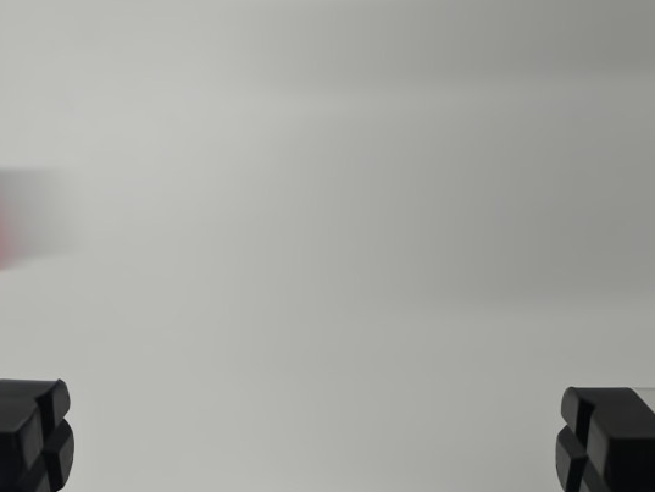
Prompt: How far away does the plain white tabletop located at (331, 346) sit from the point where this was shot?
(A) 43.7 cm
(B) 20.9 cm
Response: (A) 43.7 cm

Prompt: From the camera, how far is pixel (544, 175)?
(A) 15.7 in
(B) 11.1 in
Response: (A) 15.7 in

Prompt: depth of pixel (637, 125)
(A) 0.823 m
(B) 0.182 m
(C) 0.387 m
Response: (C) 0.387 m

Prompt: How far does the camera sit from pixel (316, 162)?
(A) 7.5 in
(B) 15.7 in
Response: (B) 15.7 in

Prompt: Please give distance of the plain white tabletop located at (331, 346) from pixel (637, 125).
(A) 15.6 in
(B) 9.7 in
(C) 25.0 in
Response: (B) 9.7 in

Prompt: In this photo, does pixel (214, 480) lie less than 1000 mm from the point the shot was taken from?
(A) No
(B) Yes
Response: (B) Yes

